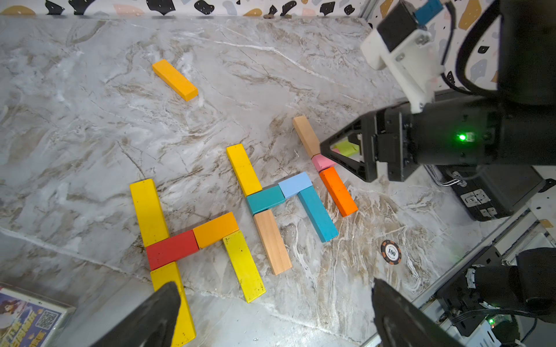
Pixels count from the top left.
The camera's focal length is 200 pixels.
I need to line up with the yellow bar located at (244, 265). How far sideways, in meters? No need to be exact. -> Left by 0.04 meters
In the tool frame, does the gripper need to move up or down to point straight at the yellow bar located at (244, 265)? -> Down
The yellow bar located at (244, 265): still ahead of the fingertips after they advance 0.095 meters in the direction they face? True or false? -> True
